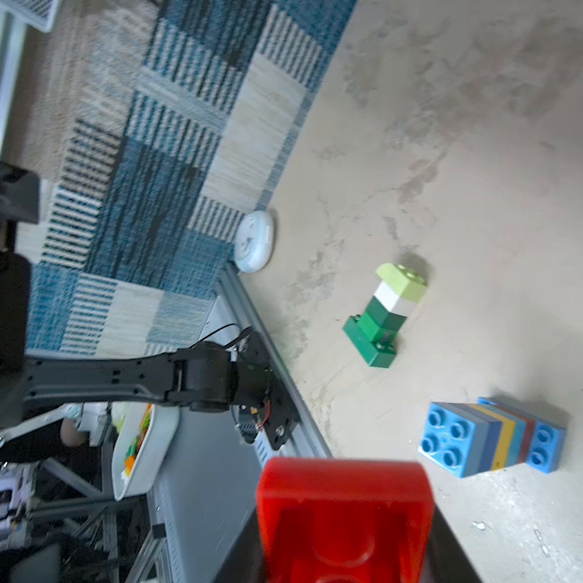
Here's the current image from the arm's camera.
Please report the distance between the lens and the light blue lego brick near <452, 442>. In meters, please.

0.213 m, roughly.

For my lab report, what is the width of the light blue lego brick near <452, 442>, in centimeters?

Roughly 3.6 cm.

